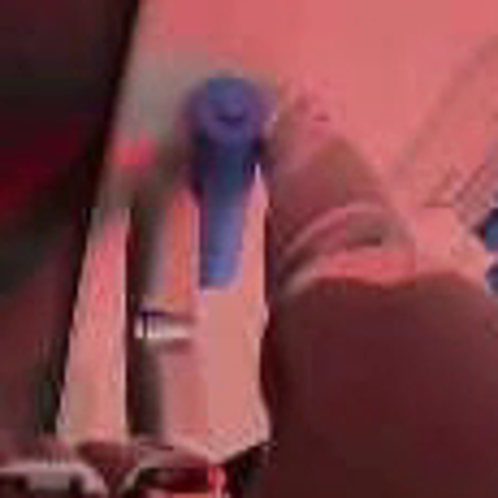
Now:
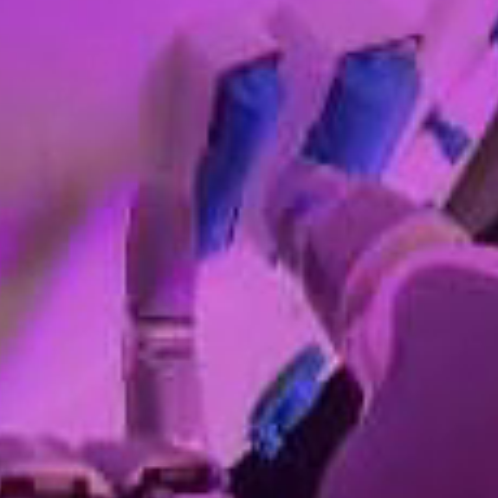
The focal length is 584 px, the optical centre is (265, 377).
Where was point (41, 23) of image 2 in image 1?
out of view
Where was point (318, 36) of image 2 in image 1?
out of view
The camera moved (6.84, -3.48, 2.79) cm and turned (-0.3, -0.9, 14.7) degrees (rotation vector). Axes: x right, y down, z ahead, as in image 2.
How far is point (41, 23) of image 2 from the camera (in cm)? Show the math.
In image 1: out of view, so can't triangulate
Depth ≈ 9.6 cm
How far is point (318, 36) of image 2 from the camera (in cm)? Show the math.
In image 1: out of view, so can't triangulate
Depth ≈ 13.6 cm
